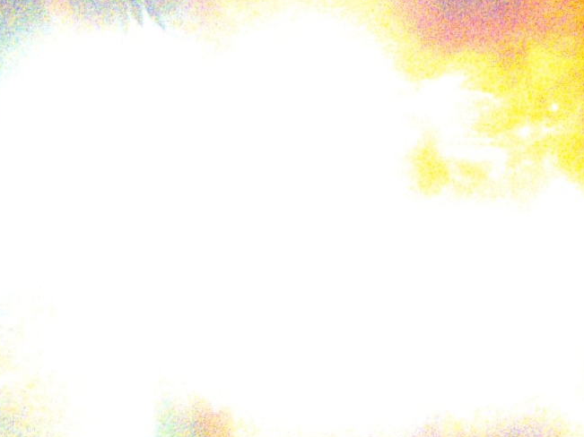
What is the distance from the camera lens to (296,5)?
6.47 meters

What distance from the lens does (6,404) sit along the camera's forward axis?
27.4ft

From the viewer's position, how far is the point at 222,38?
20.6ft

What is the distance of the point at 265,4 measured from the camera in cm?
639
